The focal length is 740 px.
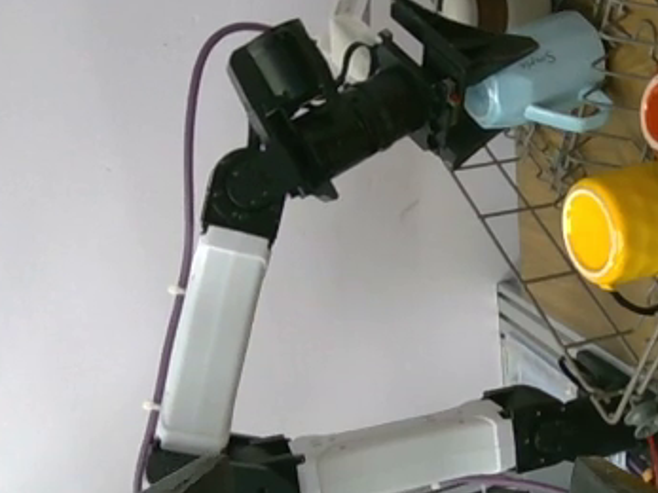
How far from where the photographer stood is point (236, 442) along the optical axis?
63.7 centimetres

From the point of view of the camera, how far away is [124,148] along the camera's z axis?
2.713ft

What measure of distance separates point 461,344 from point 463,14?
457mm

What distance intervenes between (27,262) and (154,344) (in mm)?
163

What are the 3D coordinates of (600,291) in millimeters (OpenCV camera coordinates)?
(276, 45, 733)

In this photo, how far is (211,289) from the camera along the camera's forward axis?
0.578 m

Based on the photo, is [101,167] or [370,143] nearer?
[370,143]

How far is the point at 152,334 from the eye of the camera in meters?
0.885

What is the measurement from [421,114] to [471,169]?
238 mm

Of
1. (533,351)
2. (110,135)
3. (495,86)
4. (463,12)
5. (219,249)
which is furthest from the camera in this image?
(533,351)

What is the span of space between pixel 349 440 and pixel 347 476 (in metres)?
0.031

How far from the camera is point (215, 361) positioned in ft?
1.917

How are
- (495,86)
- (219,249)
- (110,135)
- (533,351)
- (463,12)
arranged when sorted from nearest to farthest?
(219,249)
(495,86)
(463,12)
(110,135)
(533,351)

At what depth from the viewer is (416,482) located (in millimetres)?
622

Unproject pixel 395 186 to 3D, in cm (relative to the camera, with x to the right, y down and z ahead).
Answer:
(8.3, -7.2, 91.7)

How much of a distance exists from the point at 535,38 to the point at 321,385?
20.38 inches

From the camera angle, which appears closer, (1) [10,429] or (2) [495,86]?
(2) [495,86]

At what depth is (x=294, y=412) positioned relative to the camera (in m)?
0.961

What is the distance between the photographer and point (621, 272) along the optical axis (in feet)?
1.748

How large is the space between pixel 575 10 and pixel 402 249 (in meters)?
0.360

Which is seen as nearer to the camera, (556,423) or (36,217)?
(556,423)

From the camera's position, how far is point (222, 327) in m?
0.584

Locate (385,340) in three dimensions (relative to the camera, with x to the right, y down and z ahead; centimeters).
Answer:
(7.5, 12.4, 96.9)
